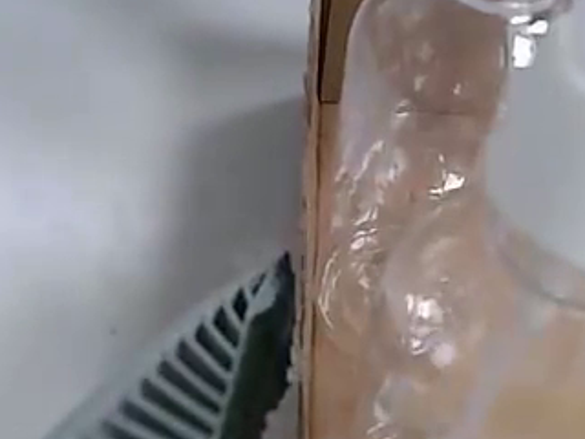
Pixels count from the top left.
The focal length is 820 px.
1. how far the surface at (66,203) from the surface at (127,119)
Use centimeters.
Roughly 3.2 cm.
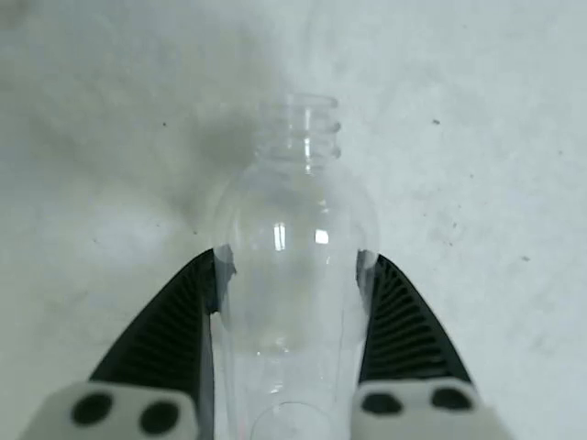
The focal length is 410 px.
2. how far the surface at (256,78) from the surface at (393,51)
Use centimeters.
Roughly 4.2 cm.
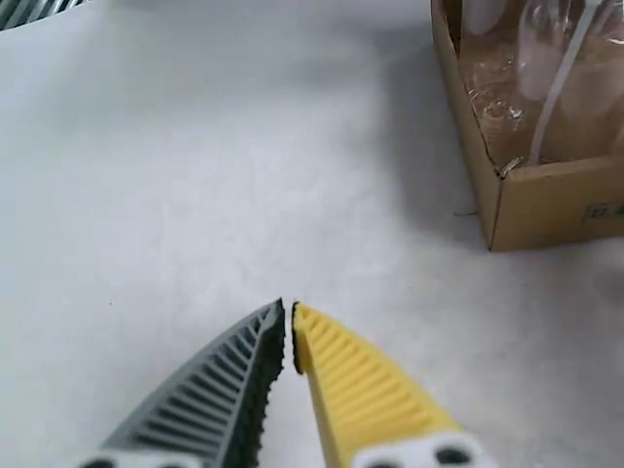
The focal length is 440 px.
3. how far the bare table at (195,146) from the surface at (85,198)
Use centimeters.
Roughly 7.1 cm.
